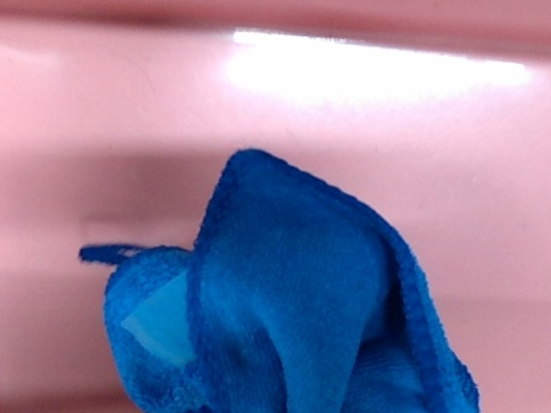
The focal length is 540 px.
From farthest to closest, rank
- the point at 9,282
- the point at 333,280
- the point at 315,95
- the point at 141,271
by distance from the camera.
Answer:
the point at 9,282, the point at 315,95, the point at 141,271, the point at 333,280

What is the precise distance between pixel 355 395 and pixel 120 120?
135 millimetres

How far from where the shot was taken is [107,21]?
203mm

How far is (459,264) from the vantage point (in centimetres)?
21.4

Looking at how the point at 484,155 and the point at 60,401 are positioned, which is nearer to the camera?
the point at 484,155

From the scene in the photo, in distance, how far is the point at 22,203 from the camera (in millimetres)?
221

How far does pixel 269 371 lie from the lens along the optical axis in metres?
0.125

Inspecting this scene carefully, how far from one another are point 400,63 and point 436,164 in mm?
41

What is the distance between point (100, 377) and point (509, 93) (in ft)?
0.668

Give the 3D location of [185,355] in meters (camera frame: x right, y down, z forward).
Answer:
(-0.025, 0.042, 0.152)

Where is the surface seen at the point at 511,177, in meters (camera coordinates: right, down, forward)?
(0.093, -0.012, 0.206)

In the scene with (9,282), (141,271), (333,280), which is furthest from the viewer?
(9,282)

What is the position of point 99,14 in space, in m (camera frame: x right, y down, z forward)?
(-0.061, -0.067, 0.200)

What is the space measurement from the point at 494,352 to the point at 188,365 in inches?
5.43

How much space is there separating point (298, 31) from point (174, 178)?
2.85 inches

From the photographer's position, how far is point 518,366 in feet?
0.724

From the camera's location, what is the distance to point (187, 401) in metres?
0.153

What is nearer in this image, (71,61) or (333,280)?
(333,280)

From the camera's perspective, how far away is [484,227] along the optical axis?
210 millimetres

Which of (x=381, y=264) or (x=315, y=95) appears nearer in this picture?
(x=381, y=264)

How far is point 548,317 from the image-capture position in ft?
0.707

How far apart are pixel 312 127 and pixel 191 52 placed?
5.2cm

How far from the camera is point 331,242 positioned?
14.8cm
